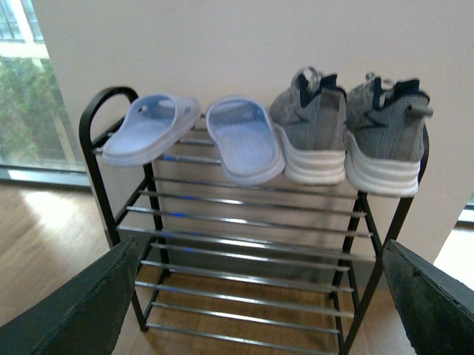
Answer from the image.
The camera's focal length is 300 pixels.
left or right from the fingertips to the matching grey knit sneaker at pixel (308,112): right
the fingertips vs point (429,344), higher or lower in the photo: higher
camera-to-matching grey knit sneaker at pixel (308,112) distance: 35.2 centimetres
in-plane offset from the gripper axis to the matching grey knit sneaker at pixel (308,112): right: 7.6 centimetres, down: 3.6 centimetres
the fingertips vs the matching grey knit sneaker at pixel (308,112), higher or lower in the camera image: lower
